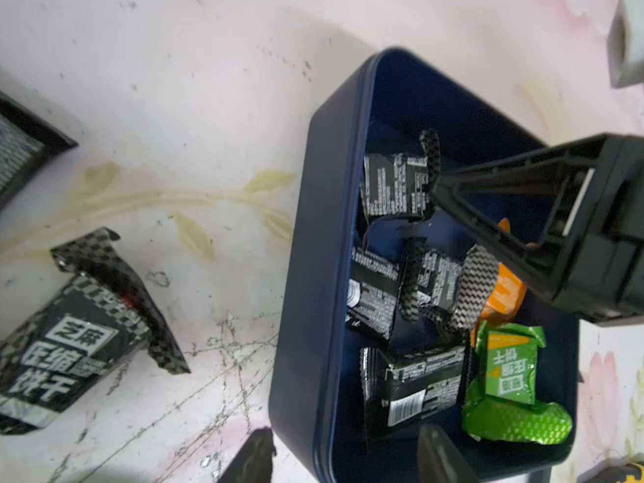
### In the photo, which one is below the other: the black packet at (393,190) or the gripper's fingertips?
The gripper's fingertips.

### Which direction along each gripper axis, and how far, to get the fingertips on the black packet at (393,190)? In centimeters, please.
3 centimeters right; 4 centimeters up; 12 centimeters forward.

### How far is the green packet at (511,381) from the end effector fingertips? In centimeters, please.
roughly 17 centimeters

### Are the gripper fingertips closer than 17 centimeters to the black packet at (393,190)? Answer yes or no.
Yes.

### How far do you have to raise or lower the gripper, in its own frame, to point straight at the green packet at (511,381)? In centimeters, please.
8 centimeters down.

